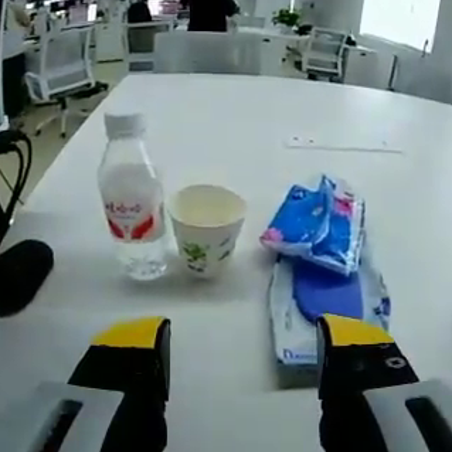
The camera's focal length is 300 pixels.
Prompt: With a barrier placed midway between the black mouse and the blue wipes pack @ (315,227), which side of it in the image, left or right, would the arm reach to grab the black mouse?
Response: left

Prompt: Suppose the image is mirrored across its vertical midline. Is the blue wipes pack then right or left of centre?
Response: left

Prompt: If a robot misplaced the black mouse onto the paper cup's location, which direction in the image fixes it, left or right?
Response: left

